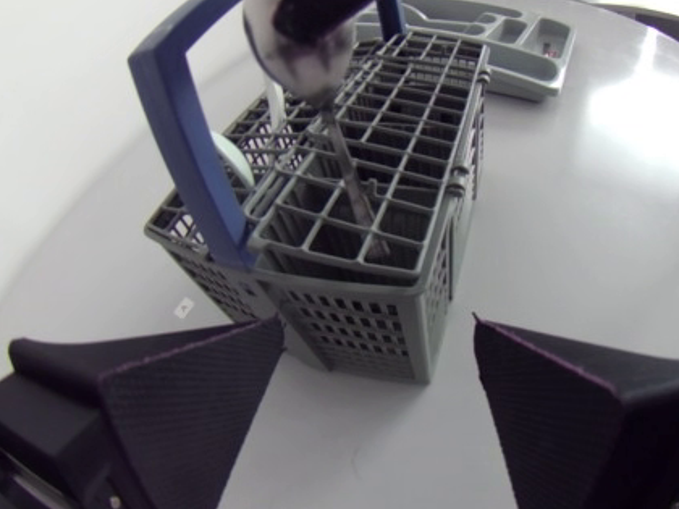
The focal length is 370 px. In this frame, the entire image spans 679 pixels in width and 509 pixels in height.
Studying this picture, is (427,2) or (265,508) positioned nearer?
(265,508)

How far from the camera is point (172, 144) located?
3.90 inches

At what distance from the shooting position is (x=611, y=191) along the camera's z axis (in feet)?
0.848

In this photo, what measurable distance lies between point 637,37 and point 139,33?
0.940 meters

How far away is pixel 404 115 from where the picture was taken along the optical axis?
0.568 ft

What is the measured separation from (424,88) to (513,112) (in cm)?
22.4

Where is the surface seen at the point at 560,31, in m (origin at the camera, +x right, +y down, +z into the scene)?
(0.360, -0.379, 0.451)

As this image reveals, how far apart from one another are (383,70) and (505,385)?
8.13 inches

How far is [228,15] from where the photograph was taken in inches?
23.73

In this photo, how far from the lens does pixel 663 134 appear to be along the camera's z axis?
11.15 inches

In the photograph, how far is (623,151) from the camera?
0.929 feet

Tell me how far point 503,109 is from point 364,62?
22.0cm

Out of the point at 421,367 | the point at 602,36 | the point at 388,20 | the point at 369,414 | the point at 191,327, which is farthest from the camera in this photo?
the point at 602,36

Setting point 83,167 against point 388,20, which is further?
point 83,167

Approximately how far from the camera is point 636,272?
0.209m

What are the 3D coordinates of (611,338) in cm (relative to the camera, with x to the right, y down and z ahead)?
(17.6, 6.0, 18.9)

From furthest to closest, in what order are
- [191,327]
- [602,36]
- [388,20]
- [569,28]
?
1. [602,36]
2. [569,28]
3. [191,327]
4. [388,20]

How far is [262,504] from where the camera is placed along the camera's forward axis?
185 mm

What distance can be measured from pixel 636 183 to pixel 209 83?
0.697 meters

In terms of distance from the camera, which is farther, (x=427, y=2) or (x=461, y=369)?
(x=427, y=2)

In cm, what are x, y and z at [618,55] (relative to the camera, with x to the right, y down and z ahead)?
(45.5, -33.3, 41.2)

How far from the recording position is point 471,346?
0.217 meters

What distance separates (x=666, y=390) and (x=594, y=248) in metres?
0.255
